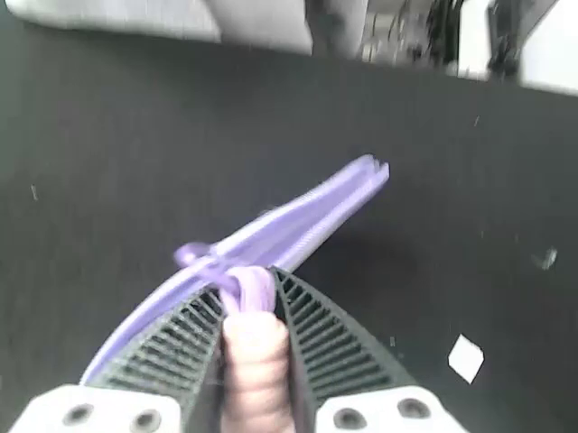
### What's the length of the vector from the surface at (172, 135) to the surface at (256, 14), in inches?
roughly 7 inches

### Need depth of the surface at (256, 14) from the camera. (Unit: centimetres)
roughly 44 centimetres

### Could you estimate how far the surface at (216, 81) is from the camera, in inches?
roughly 16 inches

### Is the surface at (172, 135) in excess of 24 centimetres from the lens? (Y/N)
Y

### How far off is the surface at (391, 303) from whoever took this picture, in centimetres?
roughly 34 centimetres

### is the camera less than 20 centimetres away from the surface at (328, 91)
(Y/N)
N

